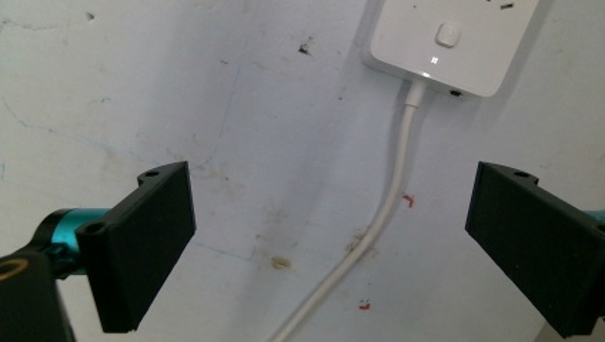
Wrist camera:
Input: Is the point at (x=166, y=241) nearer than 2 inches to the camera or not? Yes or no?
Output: No.
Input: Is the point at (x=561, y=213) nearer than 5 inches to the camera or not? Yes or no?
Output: Yes.
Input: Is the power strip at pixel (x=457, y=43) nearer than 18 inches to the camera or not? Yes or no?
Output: Yes.
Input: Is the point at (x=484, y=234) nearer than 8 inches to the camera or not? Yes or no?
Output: Yes.
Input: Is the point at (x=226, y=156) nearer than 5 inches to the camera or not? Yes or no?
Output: No.
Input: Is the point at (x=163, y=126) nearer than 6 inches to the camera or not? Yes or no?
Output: No.
